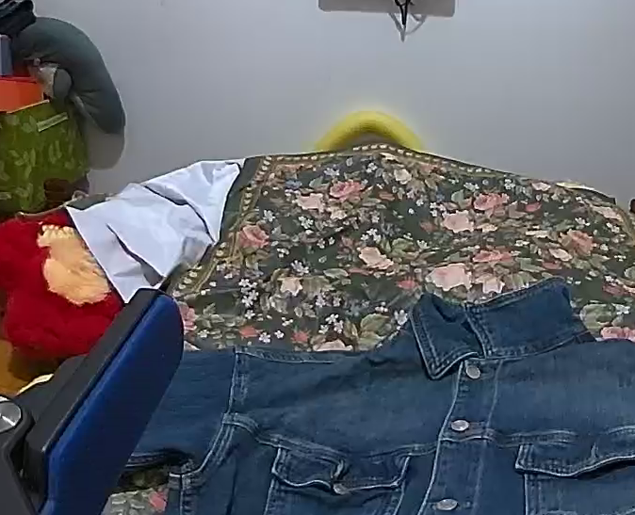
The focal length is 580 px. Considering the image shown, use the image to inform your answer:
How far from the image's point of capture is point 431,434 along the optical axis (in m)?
0.532

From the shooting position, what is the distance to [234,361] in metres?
0.627

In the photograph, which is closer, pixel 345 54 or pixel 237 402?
pixel 237 402

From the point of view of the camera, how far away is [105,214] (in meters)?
0.899

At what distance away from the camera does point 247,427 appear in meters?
0.541

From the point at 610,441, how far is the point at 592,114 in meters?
1.530

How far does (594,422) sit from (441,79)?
56.60 inches

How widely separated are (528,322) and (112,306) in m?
0.543

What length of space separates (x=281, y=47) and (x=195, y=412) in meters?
1.438

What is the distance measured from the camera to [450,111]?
1.755 meters

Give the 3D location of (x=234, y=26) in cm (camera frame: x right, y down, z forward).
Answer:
(-28.3, -71.8, 173.2)

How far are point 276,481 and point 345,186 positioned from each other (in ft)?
2.074

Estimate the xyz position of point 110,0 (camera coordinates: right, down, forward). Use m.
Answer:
(-0.735, -0.820, 1.740)

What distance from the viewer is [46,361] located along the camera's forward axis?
723 millimetres

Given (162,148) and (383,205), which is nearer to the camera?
(383,205)

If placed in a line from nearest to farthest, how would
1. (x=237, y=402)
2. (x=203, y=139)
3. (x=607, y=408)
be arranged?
1. (x=607, y=408)
2. (x=237, y=402)
3. (x=203, y=139)

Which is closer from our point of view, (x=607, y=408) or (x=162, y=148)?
(x=607, y=408)

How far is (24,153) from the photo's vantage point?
5.147ft

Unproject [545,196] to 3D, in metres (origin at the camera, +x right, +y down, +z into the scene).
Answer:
(0.411, -0.103, 0.985)

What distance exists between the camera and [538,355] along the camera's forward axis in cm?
58.5

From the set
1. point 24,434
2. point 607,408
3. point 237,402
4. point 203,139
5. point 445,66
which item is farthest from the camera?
point 203,139

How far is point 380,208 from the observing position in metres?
0.990

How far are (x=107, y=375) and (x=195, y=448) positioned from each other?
1.450 feet
